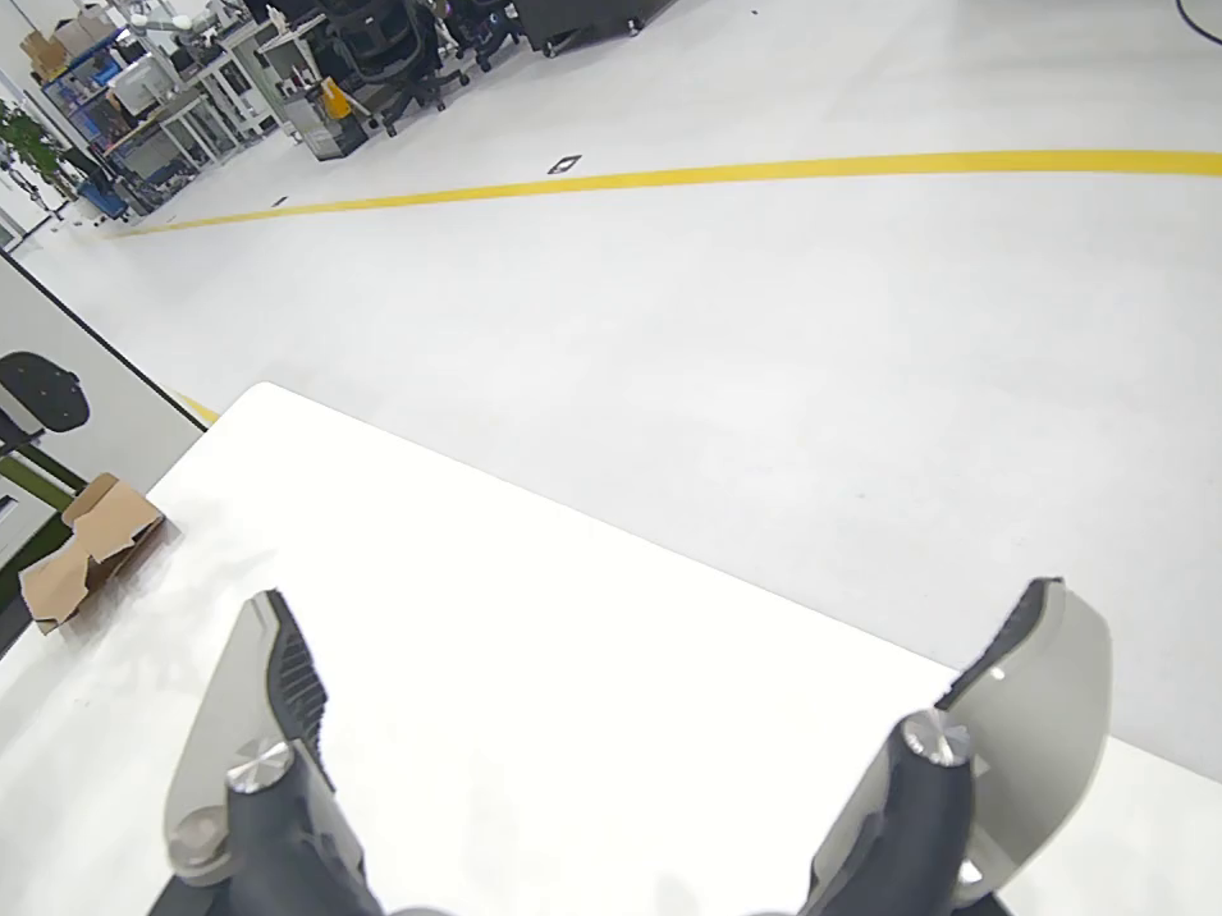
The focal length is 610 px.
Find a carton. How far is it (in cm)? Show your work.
Position in the image: (86, 549)
Edge pixels: (28, 607), (135, 492)
Size in the image = sqrt((135 - 28)^2 + (607 - 492)^2) = 157 px
Real size: about 14.5 cm
Distance = focal length * real size / size in the image = 610 * 14.5 / 157 = 56.3 cm
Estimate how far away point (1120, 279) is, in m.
1.095
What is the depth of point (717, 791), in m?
0.271
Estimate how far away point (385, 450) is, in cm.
52.0
